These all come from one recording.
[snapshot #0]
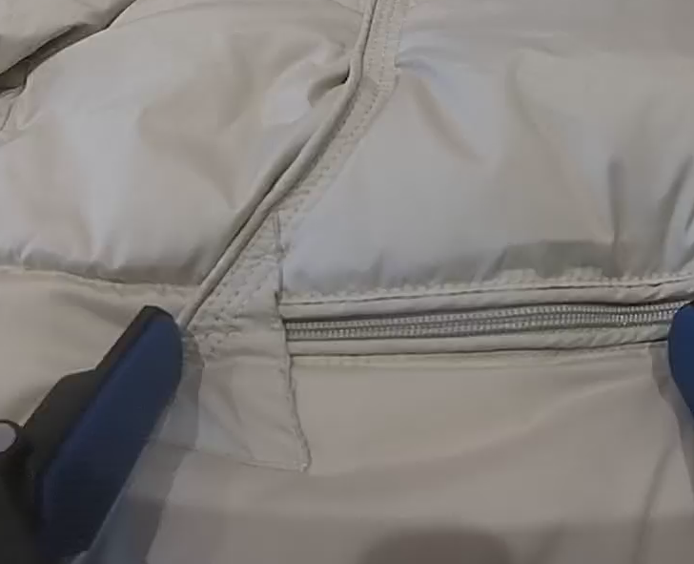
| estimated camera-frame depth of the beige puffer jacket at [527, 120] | 10.7cm |
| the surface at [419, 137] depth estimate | 11.3cm |
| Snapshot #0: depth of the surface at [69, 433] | 7.7cm |
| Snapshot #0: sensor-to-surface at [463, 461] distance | 10.0cm |
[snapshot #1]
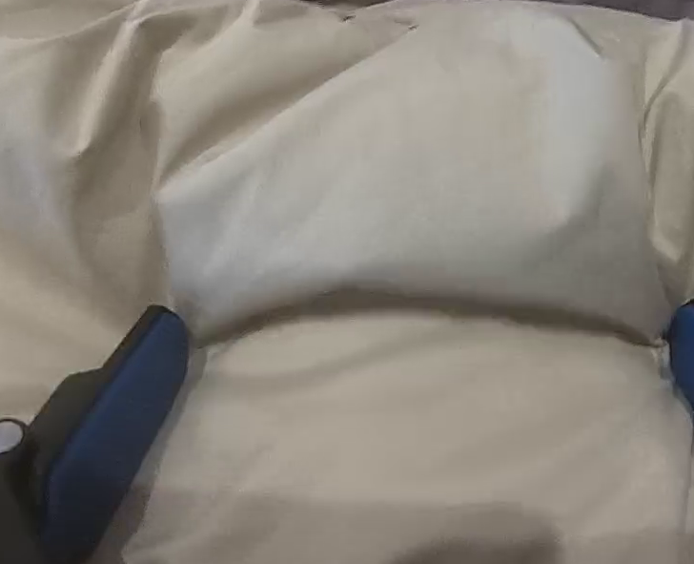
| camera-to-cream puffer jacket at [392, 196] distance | 10.0cm |
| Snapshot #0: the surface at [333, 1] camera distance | 15.7cm |
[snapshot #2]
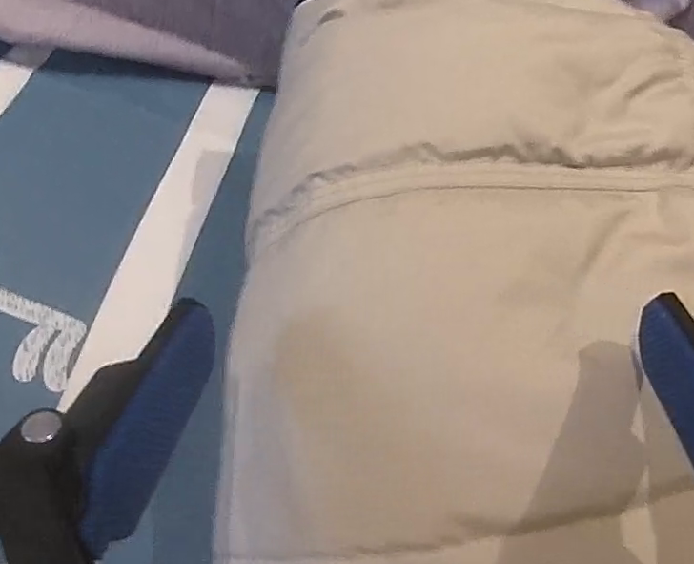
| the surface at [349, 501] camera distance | 11.8cm |
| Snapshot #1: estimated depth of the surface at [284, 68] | 11.6cm |
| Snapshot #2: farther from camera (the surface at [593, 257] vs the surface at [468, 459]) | the surface at [593, 257] |
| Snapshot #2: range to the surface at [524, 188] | 14.5cm |
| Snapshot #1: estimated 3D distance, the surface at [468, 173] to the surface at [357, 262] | 2.5cm |
